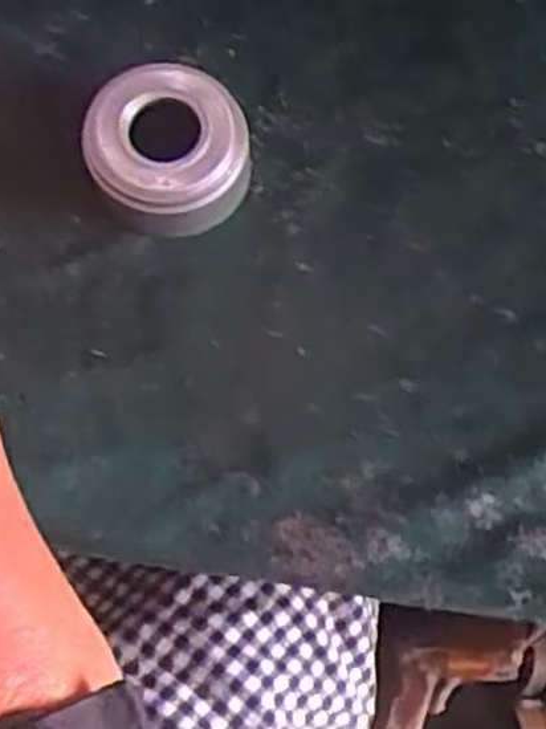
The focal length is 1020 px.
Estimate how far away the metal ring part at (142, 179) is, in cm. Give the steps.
Edges: (165, 62), (165, 236)
Actual span ≈ 7.4 cm
Span in pixels = 236 − 62 = 174 px
Depth = focal length × actual span ÷ span in pixels = 1020 × 7.4 ÷ 174 = 43.4 cm
